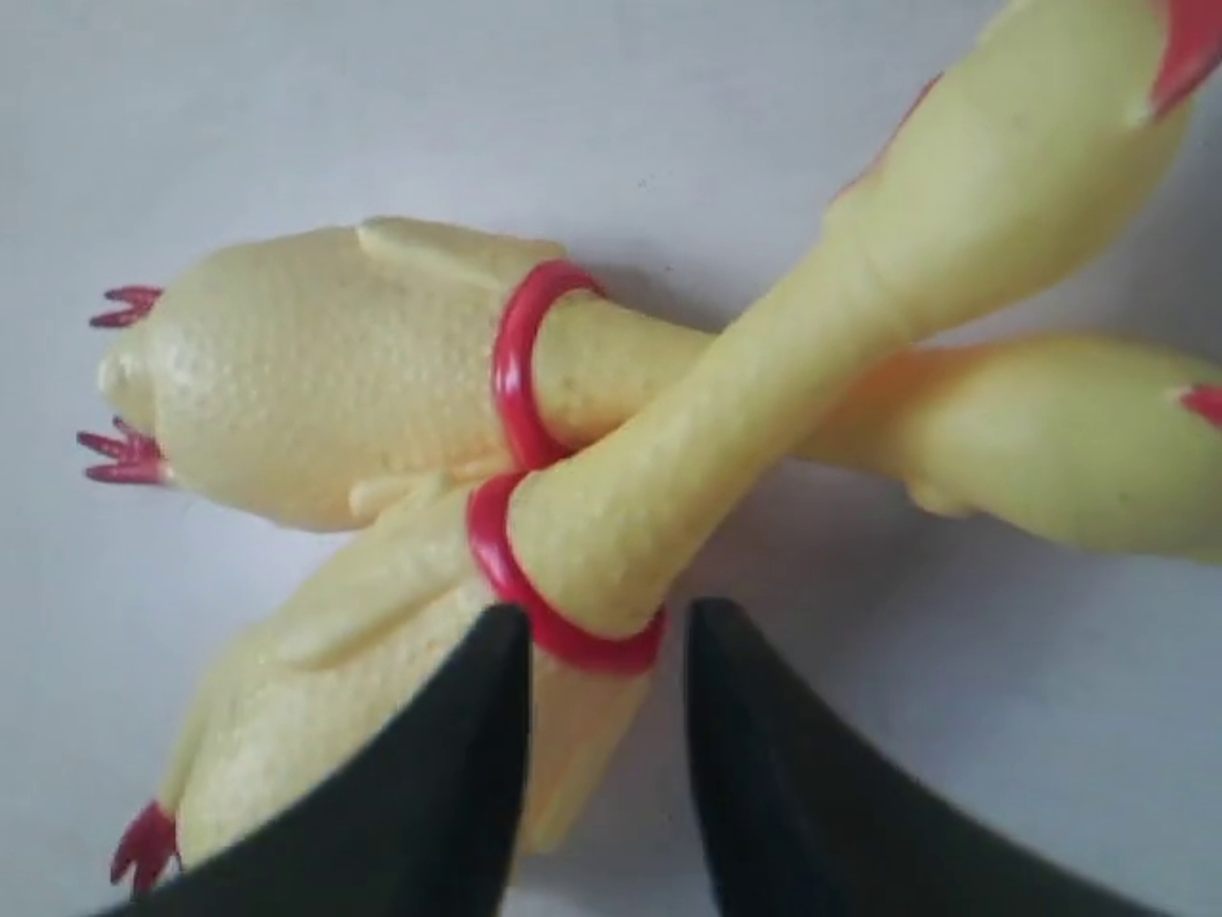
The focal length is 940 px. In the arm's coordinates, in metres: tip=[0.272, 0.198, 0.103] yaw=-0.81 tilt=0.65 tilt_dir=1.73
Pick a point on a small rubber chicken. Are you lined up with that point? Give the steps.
Small rubber chicken: pixel (930, 243)
Where the gripper would land if lowered vertically: (873, 553)
Offset right in the picture ≈ 0.026 m
Offset up in the picture ≈ 0.062 m
Picture right, in the arm's axes = (cos(yaw), sin(yaw)) = (cos(-0.81), sin(-0.81)) = (0.689, -0.724)
Picture up, in the arm's axes = (-sin(yaw), cos(yaw)) = (0.724, 0.689)
Move = offset right × picture right + offset up × picture up = 0.026 × (0.689, -0.724) + 0.062 × (0.724, 0.689) = (0.063, 0.024) m
Target = tip + move = (0.272, 0.198) + (0.063, 0.024) = (0.335, 0.222) m
Length of the move = √(0.063² + 0.024²) = 0.067 m
Lined up (within 0.02 m)? 0.067 ≥ 0.02, so no
